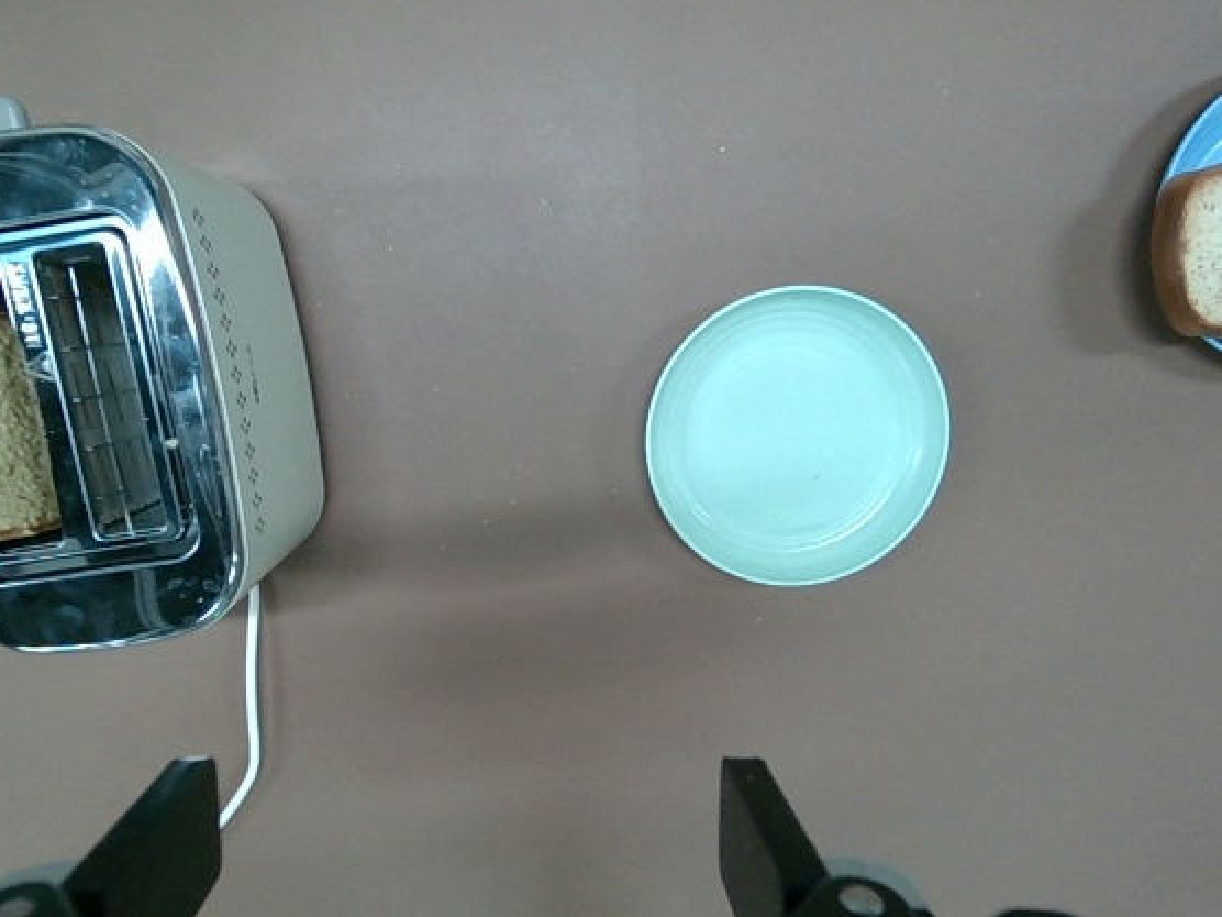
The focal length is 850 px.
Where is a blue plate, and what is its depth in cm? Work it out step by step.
Location: (798, 410)
Edge pixels: (647, 435), (948, 435)
Span in the image = 948 − 647 = 301 px
Physical span ≈ 19.9 cm
Distance from the camera = focal length × physical span / span in the image = 850 × 19.9 / 301 = 56.2 cm
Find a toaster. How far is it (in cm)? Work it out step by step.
Location: (135, 269)
Edge pixels: (41, 127), (160, 637)
Span in the image = √((160 − 41)² + (637 − 127)²) = 524 px
Physical span ≈ 24.4 cm
Distance from the camera = focal length × physical span / span in the image = 850 × 24.4 / 524 = 39.6 cm
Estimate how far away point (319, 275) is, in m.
0.57
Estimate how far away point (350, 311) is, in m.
0.57
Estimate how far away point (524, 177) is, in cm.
55.6
